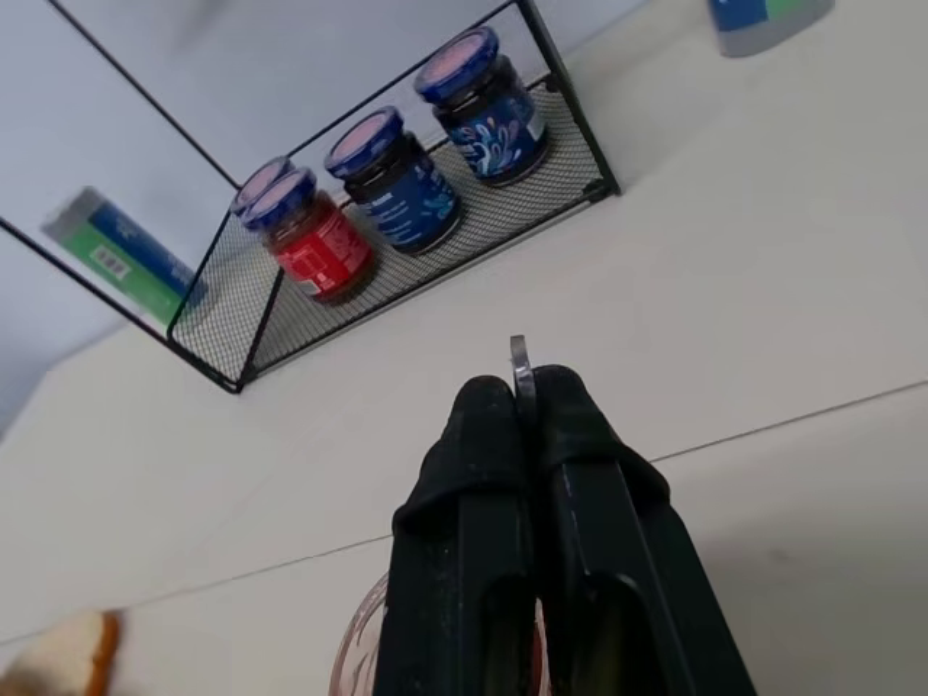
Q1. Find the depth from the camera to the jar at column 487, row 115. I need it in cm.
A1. 34.3 cm

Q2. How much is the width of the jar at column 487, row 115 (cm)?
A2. 5.4 cm

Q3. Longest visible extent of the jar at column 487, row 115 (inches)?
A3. 3.7 in

